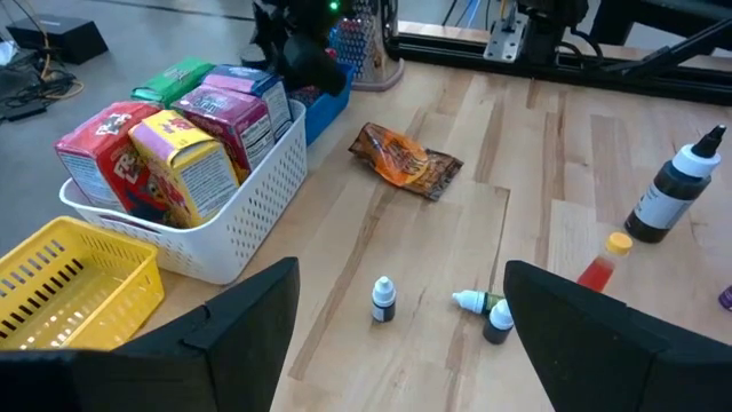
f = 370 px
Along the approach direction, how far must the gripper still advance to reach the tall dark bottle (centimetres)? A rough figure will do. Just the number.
20

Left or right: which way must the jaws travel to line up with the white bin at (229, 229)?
left

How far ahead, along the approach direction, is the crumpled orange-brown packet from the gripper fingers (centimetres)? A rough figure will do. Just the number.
33

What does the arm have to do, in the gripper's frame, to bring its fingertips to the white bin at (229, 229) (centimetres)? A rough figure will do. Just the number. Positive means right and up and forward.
[-12, -6, +18]

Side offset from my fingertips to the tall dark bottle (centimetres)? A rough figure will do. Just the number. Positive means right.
+25

